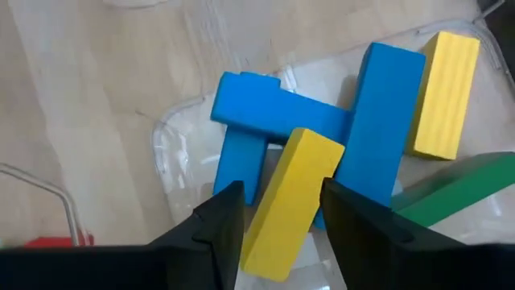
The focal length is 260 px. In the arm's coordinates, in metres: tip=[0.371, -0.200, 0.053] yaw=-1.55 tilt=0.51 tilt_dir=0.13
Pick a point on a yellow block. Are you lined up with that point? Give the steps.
Yellow block: pixel (290, 200)
Going straight down, the gripper lands at: (281, 189)
Gap right in the image ≈ 0.005 m
Gap up in the image ≈ -0.005 m
Image right, in the arm's axes = (cos(yaw), sin(yaw)) = (cos(-1.55), sin(-1.55)) = (0.021, -1.000)
Image up, in the arm's axes = (-sin(yaw), cos(yaw)) = (1.000, 0.021)
Move = gap right × image right + gap up × image up = 0.005 × (0.021, -1.000) + (-0.005) × (1.000, 0.021) = (-0.005, -0.005) m
Goal = tip + move = (0.371, -0.200) + (-0.005, -0.005) = (0.366, -0.205) m
Distance to move = √((-0.005)² + (-0.005)²) = 0.007 m
Lined up (within 0.02 m)? 0.007 < 0.02, so yes
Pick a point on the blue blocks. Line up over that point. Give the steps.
Blue blocks: pixel (273, 113)
Going straight down, the gripper lands at: (281, 189)
Gap right in the image ≈ -0.004 m
Gap up in the image ≈ 0.040 m
Image right, in the arm's axes = (cos(yaw), sin(yaw)) = (cos(-1.55), sin(-1.55)) = (0.021, -1.000)
Image up, in the arm's axes = (-sin(yaw), cos(yaw)) = (1.000, 0.021)
Move = gap right × image right + gap up × image up = -0.004 × (0.021, -1.000) + 0.040 × (1.000, 0.021) = (0.040, 0.005) m
Goal = tip + move = (0.371, -0.200) + (0.040, 0.005) = (0.411, -0.195) m
Distance to move = √(0.040² + 0.005²) = 0.040 m
Already lined up (within 0.02 m)? 0.040 ≥ 0.02, so no
